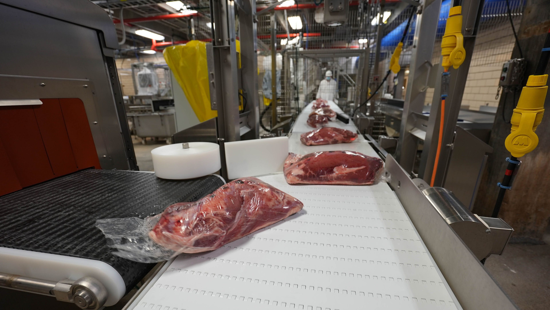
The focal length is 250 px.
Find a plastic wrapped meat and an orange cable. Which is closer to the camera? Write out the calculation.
Plastic wrapped meat: pixel (199, 222), depth ≈ 66.8 cm
Orange cable: pixel (438, 143), depth ≈ 96.7 cm
Depths: 66.8 < 96.7
Closer to the camera: plastic wrapped meat
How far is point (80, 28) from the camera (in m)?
1.03
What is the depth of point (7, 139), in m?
0.84
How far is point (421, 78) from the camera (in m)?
1.23
